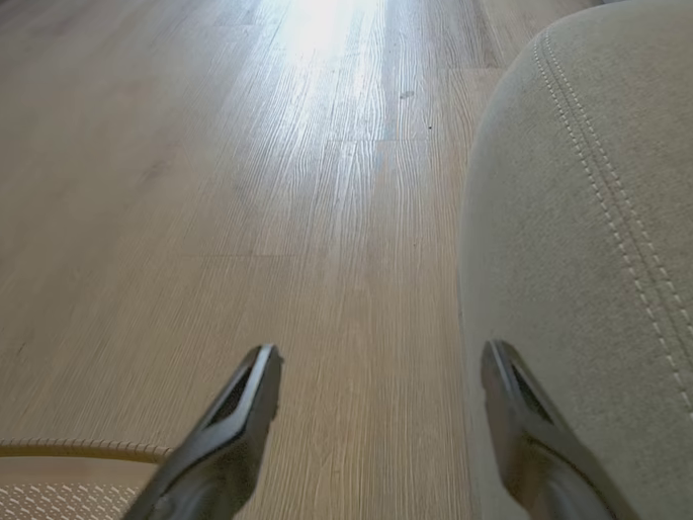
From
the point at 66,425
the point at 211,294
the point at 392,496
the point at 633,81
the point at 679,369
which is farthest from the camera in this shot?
the point at 211,294

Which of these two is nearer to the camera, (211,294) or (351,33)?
(211,294)

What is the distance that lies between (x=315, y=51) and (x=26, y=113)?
0.609 meters

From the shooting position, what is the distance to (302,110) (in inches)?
38.22

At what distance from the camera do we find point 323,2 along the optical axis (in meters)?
1.394

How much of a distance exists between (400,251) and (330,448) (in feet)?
0.935

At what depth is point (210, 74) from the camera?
1111mm

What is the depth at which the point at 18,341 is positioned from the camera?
617mm

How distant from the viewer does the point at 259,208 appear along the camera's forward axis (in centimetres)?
76.5

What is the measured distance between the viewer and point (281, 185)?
0.803 m

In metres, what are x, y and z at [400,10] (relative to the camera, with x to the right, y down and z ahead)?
(0.140, -0.643, 1.306)

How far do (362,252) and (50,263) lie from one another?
433 millimetres

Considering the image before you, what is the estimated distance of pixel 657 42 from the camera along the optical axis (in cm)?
27.3

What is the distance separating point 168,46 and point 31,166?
20.01 inches

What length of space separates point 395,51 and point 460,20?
0.224m

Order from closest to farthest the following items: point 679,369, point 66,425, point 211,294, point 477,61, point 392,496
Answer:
point 679,369 → point 392,496 → point 66,425 → point 211,294 → point 477,61

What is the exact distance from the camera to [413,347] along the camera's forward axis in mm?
557

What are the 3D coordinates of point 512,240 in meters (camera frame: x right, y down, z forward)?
(0.096, -0.011, 0.286)

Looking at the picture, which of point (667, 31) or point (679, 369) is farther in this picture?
point (667, 31)

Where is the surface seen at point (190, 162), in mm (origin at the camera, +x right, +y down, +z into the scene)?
(-262, -164, 871)

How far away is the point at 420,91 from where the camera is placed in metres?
0.988

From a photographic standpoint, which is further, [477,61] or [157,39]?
[157,39]

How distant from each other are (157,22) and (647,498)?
151.7 cm
